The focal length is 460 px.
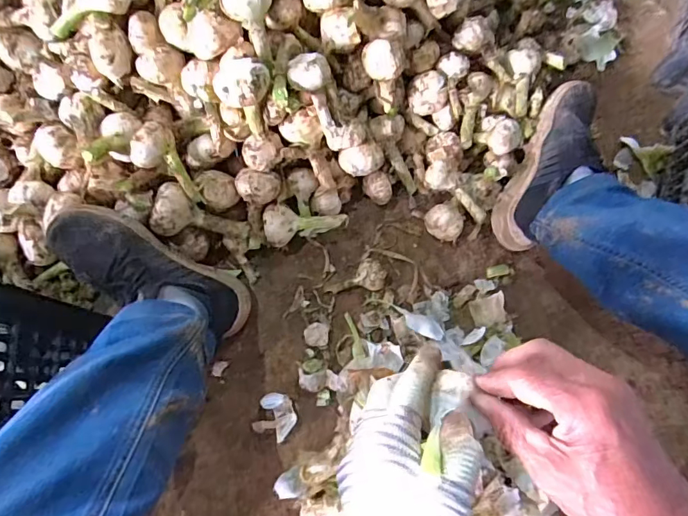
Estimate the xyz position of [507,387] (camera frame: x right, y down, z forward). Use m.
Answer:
(0.105, 0.083, 0.299)

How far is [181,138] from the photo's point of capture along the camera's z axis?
23.62 inches

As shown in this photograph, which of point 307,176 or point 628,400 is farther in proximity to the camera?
point 307,176

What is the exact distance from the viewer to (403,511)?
0.274 m

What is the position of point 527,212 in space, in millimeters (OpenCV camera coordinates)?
(249, -62, 630)

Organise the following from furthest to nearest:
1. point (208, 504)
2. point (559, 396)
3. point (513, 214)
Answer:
point (513, 214)
point (208, 504)
point (559, 396)

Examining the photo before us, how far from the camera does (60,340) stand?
1.777 feet

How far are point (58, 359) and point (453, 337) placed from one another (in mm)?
489

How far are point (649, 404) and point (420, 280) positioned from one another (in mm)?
344

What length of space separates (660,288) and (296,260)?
445 mm

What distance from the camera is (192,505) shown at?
57.3cm

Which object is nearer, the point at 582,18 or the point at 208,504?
the point at 208,504

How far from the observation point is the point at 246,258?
66.6 centimetres

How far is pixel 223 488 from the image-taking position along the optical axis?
58.0cm

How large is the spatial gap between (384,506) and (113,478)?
20.9 centimetres

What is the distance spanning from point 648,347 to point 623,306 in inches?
6.77

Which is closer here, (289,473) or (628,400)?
(628,400)

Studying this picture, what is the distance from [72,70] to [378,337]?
520mm

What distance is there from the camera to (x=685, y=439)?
0.605 meters

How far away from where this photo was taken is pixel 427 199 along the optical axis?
2.312 feet

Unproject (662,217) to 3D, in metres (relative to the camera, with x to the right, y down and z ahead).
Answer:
(0.338, -0.043, 0.492)

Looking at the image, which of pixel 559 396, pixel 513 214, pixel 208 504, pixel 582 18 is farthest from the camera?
pixel 582 18

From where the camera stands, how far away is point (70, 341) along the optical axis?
572 mm
